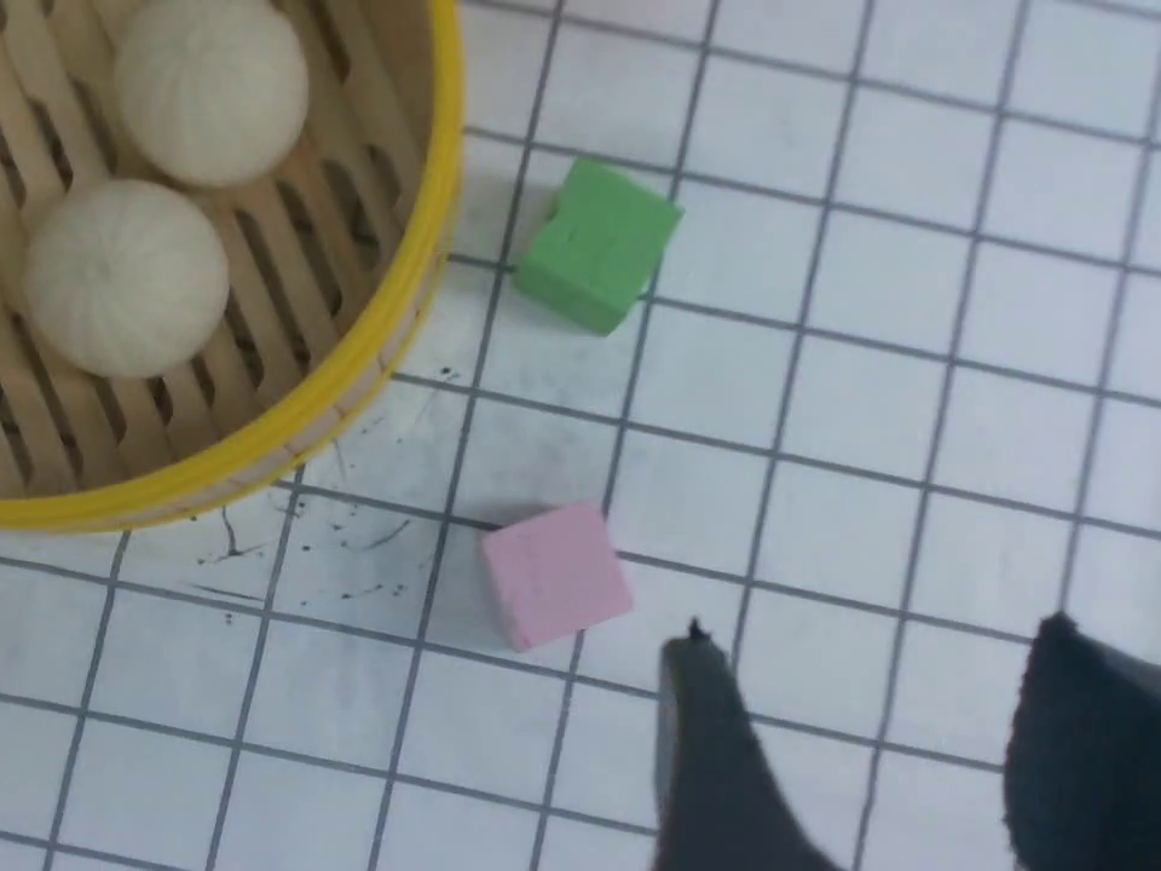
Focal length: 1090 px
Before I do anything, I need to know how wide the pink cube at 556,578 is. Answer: about 3.5 centimetres
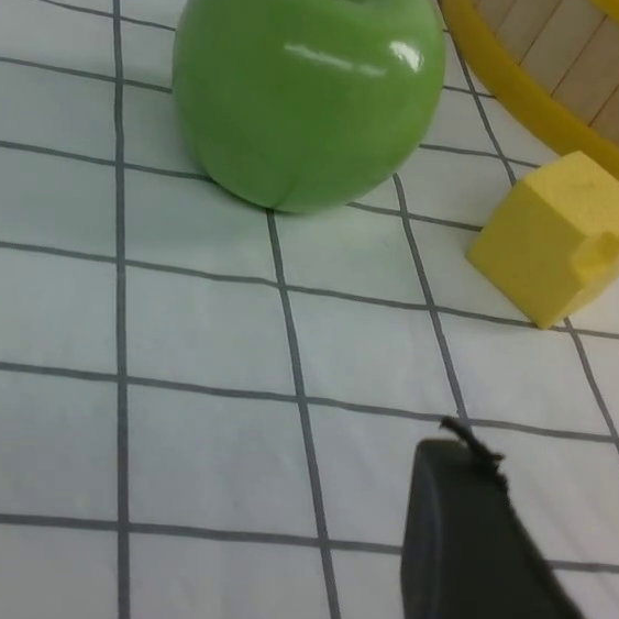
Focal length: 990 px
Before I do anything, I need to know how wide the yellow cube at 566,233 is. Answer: about 4.8 centimetres
